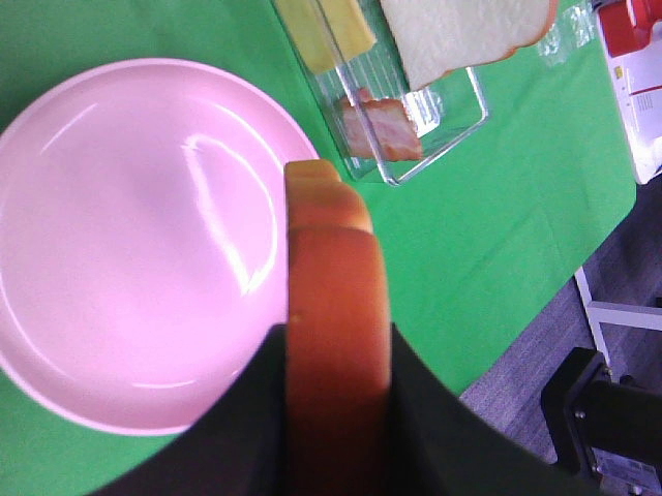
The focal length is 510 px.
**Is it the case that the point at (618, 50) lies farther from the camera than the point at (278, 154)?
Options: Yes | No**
Yes

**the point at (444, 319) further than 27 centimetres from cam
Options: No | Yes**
Yes

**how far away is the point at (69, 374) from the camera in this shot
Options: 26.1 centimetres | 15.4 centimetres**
26.1 centimetres

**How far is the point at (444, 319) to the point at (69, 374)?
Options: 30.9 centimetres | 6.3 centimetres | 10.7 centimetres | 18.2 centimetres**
30.9 centimetres

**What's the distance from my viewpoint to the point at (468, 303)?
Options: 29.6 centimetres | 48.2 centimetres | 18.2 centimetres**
48.2 centimetres

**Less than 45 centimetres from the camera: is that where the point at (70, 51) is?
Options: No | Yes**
Yes

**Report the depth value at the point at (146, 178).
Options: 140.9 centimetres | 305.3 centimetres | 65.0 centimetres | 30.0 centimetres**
30.0 centimetres

